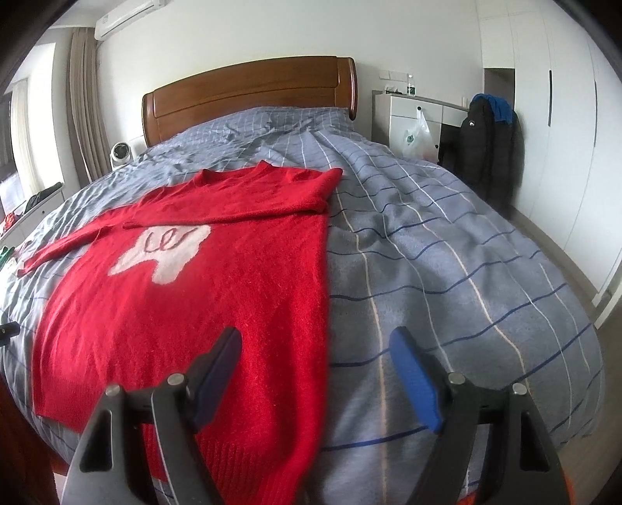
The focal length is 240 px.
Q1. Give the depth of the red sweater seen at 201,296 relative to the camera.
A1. About 17.1 cm from the camera.

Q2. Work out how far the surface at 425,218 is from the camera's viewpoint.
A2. Maybe 26.2 cm.

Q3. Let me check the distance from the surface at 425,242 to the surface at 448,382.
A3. roughly 18.3 cm

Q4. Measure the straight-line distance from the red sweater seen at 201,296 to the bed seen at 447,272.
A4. Best guess: 20.8 cm.

